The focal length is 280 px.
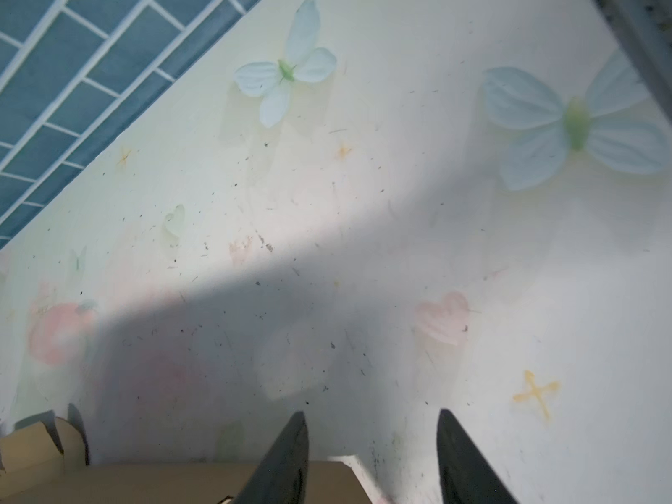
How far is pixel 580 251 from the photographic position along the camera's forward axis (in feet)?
0.505

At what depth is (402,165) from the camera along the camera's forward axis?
215 millimetres

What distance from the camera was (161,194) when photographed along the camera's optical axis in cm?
35.5

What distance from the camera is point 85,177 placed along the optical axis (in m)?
0.440

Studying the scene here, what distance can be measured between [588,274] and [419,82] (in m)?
0.170

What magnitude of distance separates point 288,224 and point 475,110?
17.0 cm

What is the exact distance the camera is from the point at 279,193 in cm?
27.0

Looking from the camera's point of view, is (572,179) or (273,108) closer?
(572,179)

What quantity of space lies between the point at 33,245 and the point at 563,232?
68.3 cm

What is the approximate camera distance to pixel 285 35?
29.0 centimetres

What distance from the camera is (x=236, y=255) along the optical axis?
0.287 meters

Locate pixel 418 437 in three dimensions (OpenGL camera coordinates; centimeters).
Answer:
(5.7, -11.9, -18.5)

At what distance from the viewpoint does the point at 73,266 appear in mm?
430

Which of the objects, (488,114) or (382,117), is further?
(382,117)

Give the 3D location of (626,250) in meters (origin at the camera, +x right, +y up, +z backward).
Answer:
(0.165, 0.001, -0.144)

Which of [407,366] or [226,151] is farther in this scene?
[226,151]

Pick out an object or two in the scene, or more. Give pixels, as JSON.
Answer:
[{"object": "cardboard box", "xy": [154, 484]}]

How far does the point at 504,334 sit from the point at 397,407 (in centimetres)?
8.7
